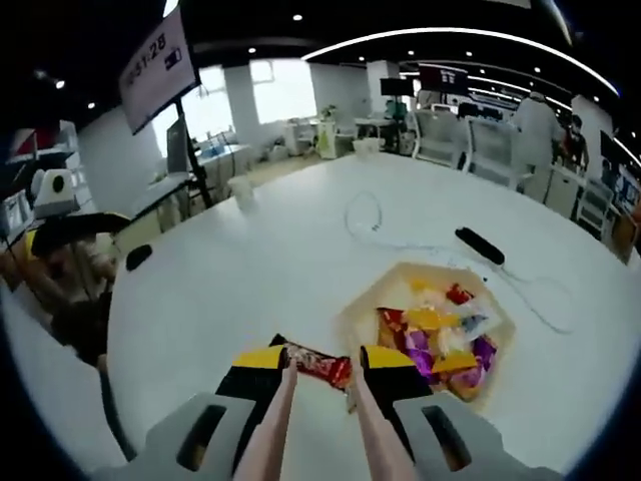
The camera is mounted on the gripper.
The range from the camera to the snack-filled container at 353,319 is 225 millimeters.
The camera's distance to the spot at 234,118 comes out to 3609 millimeters.
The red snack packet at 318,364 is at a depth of 199 millimeters.
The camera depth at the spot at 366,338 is 216 millimeters.
